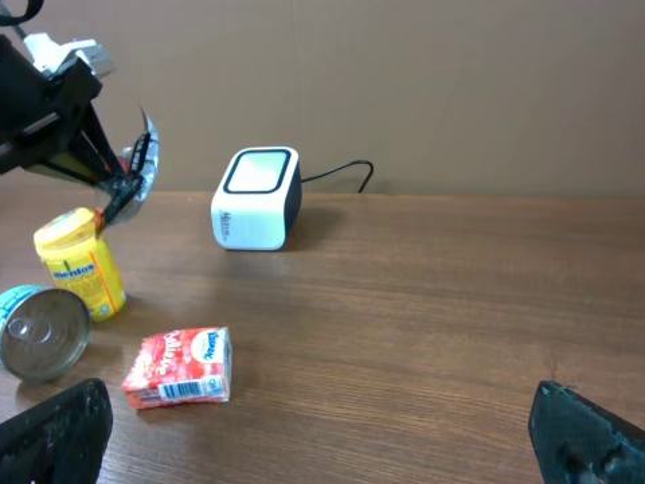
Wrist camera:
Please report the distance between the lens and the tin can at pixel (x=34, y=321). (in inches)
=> Maybe 13.3 in.
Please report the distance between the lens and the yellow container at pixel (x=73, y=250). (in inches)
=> Maybe 15.0 in.
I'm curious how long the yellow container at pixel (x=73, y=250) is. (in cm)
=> I'd put the yellow container at pixel (x=73, y=250) at 10.2 cm.
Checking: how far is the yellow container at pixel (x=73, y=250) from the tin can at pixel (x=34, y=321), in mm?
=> Around 70 mm.
